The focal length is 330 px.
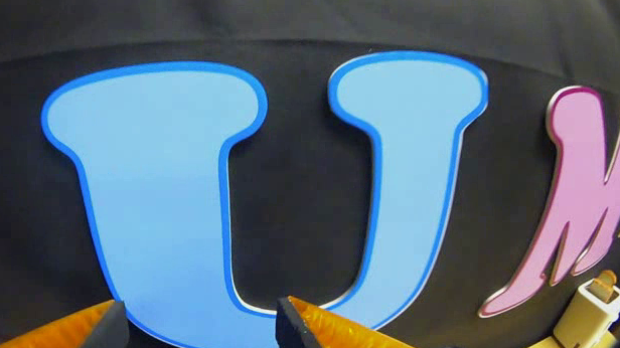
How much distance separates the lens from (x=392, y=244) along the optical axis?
256mm

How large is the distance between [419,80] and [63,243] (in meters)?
0.326

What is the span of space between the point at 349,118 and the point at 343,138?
0.016m

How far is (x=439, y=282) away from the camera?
0.934 feet

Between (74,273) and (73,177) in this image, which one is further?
(74,273)

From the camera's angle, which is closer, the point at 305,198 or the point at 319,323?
the point at 319,323

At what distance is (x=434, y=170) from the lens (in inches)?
9.52

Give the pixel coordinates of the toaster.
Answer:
(587,316)

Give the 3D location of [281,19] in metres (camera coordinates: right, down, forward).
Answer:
(-0.013, -0.118, 0.196)

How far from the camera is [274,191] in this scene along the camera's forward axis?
226mm

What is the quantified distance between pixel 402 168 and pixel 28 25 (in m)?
0.324

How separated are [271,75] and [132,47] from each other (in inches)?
3.96

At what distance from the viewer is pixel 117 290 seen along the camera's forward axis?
227 mm

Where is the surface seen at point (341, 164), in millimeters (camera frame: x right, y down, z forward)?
(23, -7, 229)

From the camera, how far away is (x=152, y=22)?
0.180 metres

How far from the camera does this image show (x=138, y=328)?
0.246 metres

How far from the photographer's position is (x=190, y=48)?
19.0cm

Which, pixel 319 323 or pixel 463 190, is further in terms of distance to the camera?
pixel 463 190
